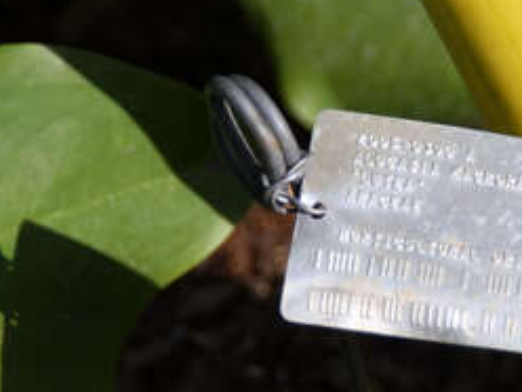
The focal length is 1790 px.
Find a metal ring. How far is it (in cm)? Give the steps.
Location: (257, 144)
Opposite edges: (217, 76), (316, 218)
Size in the image = sqrt((316 - 217)^2 + (218 - 76)^2) = 173 px
Real size: about 3.8 cm
Distance from the camera = focal length * real size / size in the image = 1790 * 3.8 / 173 = 39.3 cm
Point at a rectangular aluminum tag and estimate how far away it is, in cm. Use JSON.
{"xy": [480, 243], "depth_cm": 40.6}
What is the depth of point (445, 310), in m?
0.406
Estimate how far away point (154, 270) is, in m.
0.515
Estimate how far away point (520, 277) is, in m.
0.408
